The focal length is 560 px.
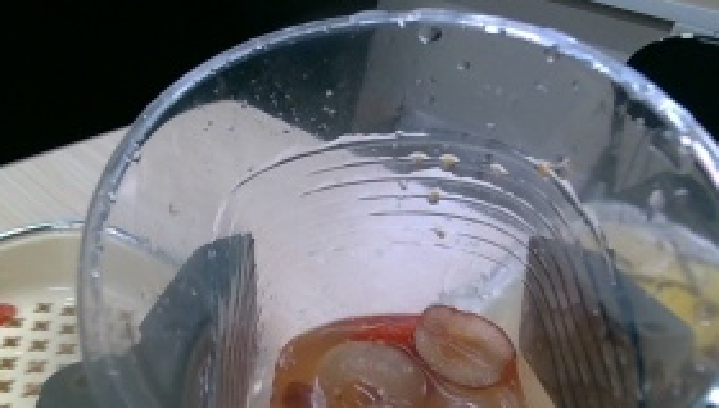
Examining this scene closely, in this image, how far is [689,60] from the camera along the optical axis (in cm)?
87.4

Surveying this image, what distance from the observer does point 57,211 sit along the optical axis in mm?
454

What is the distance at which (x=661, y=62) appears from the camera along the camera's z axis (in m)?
0.90

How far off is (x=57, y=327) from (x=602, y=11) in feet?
5.54

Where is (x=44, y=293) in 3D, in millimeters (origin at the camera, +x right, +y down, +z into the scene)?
(-133, 38, 230)

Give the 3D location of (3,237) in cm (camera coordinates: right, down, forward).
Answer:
(-14.6, 1.4, 22.4)

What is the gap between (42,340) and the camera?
213 mm

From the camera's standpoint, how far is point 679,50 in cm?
87.9

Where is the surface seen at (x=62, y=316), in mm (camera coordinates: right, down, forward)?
(-123, 47, 225)

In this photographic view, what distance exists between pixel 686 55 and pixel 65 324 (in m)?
0.94

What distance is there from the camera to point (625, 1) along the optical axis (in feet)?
5.08

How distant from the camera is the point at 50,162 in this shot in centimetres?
51.1

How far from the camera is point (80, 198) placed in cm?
47.2

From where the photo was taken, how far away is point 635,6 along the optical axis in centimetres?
153.7
